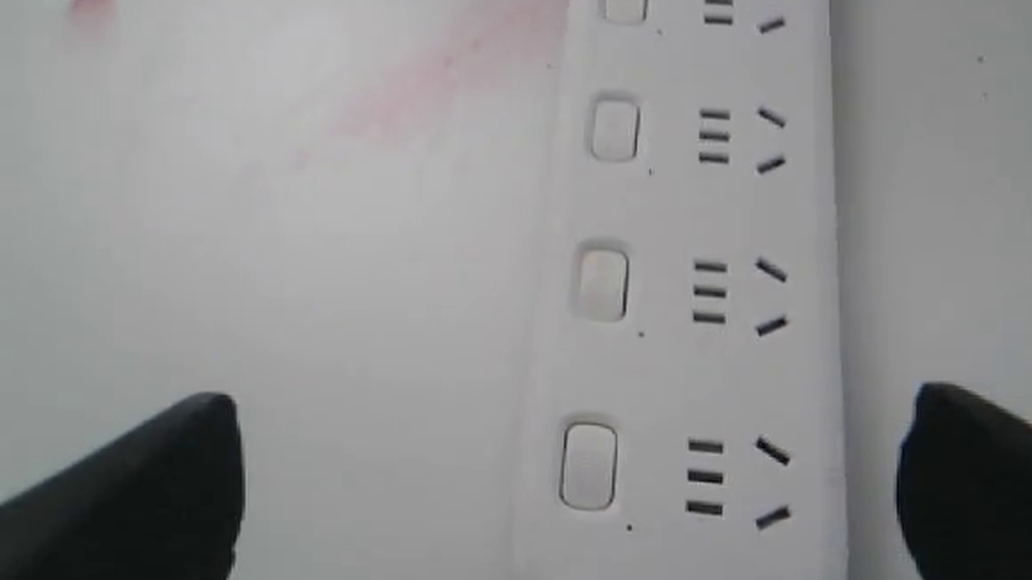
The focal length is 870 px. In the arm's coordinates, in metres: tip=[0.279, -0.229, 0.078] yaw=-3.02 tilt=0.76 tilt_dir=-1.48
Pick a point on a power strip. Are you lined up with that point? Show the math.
Power strip: at (682, 515)
Going straight down, the gripper lands at: (566, 533)
Gap right in the picture ≈ 0.025 m
Gap up in the picture ≈ 0.004 m
Picture right, in the arm's axes = (cos(yaw), sin(yaw)) = (cos(-3.02), sin(-3.02)) = (-0.993, -0.121)
Picture up, in the arm's axes = (-sin(yaw), cos(yaw)) = (0.121, -0.993)
Move = gap right × picture right + gap up × picture up = 0.025 × (-0.993, -0.121) + 0.004 × (0.121, -0.993) = (-0.024, -0.007) m
New position = tip + move = (0.279, -0.229) + (-0.024, -0.007) = (0.255, -0.236) m
Length of the move = √((-0.024)² + (-0.007)²) = 0.025 m
Lined up (within 0.02 m)? 0.025 ≥ 0.02, so no
